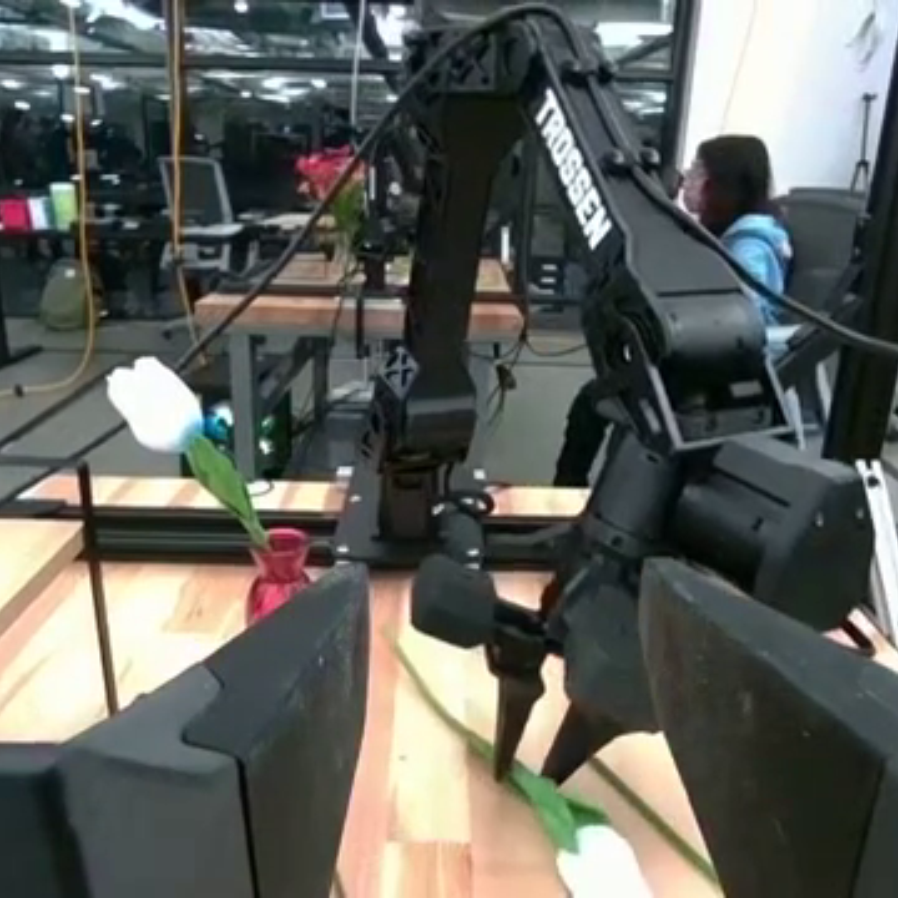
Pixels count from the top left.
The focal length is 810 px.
How far must I push the gripper forward so the fingertips line up with the white tulip at (153, 400) (cm)? Digits only.

27.8

So is the leaf at (215, 472) left of the fingers, or right of them?

left

Sideways adjustment for the white tulip at (153, 400) (cm)?

14.9 left

Give the along-axis distance from the fingertip plane to the leaf at (215, 472). (in cm) Digits only.

30.3

